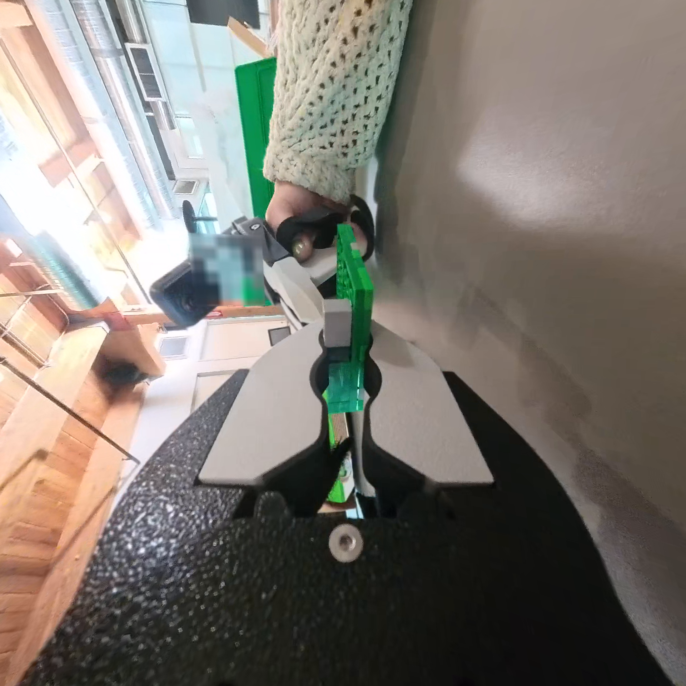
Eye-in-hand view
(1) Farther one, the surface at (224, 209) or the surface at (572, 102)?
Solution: the surface at (224, 209)
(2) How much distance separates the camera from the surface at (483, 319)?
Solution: 13 cm
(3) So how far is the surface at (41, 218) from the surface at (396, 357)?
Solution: 320 cm
